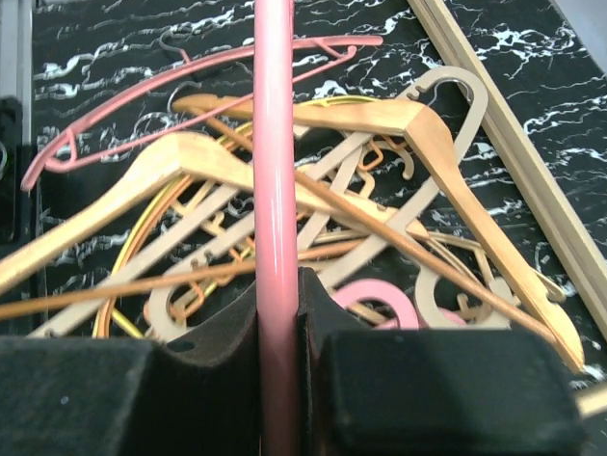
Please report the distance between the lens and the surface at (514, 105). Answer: 46.2 centimeters
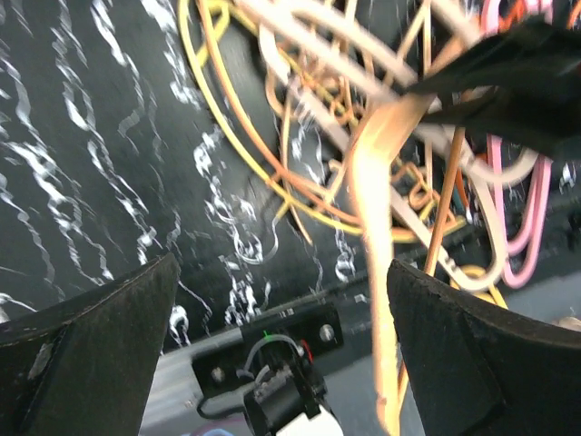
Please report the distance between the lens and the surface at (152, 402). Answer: 44.4 centimeters
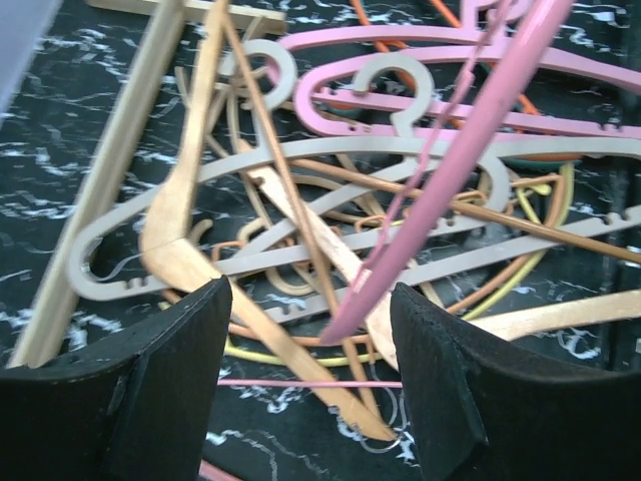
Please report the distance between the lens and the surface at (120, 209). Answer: 38.1 centimeters
